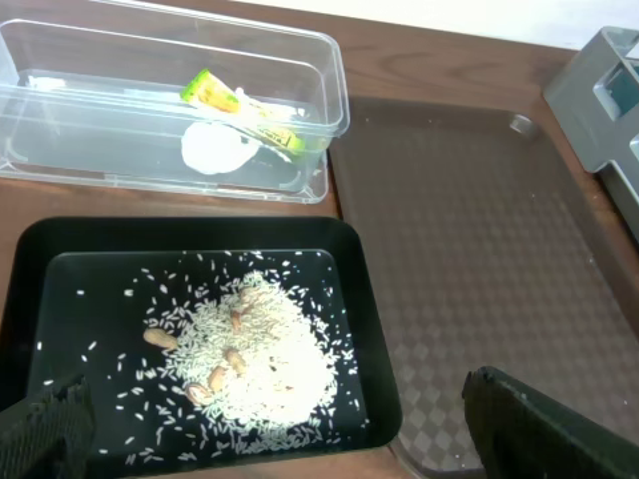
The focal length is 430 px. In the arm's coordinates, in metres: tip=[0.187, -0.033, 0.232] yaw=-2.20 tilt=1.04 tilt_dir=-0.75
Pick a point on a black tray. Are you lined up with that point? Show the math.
Black tray: at (81, 254)
Where the gripper would land if it went straight down: (203, 475)
Gap right in the image ≈ -0.116 m
Gap up in the image ≈ 0.159 m
Image right, in the arm's axes = (cos(yaw), sin(yaw)) = (cos(-2.20), sin(-2.20)) = (-0.589, -0.808)
Image up, in the arm's axes = (-sin(yaw), cos(yaw)) = (0.808, -0.589)
Move = gap right · image right + gap up · image up = -0.116 · (-0.589, -0.808) + 0.159 · (0.808, -0.589) = (0.197, 0.000) m
New position = tip + move = (0.187, -0.033) + (0.197, 0.000) = (0.384, -0.033) m
Distance to move = √(0.197² + 0.000²) = 0.197 m
Lined up (within 0.02 m)? 0.197 ≥ 0.02, so no
